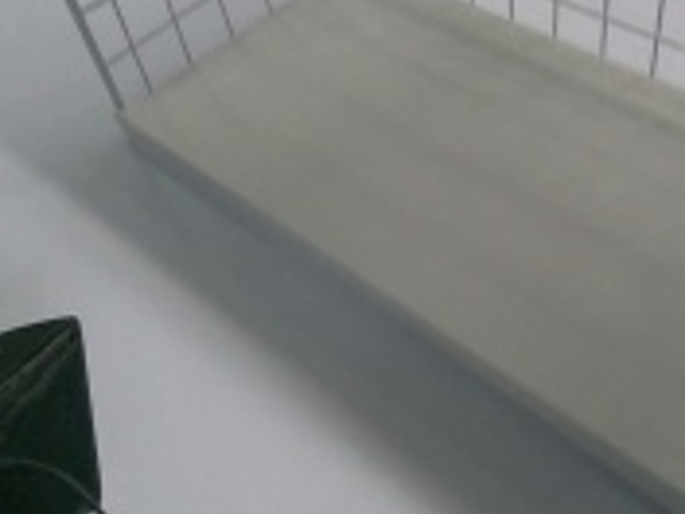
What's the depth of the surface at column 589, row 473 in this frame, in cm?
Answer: Its depth is about 25.2 cm.
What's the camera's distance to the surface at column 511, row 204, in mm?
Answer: Around 311 mm.
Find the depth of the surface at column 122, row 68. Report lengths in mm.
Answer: The depth is 440 mm.
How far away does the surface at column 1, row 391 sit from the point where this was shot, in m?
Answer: The depth is 0.077 m.
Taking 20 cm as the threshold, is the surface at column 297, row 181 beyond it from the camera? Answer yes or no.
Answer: Yes.
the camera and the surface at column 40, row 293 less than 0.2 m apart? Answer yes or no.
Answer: No.
